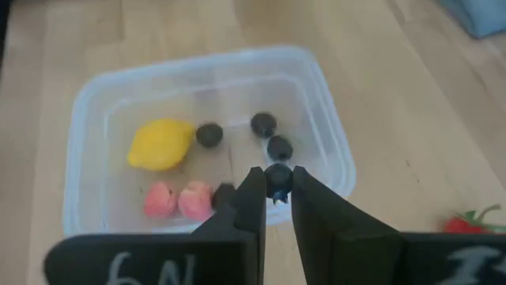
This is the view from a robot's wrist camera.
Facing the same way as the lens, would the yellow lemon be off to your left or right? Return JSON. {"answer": "left"}
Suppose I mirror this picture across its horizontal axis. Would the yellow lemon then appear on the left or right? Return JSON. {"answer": "left"}
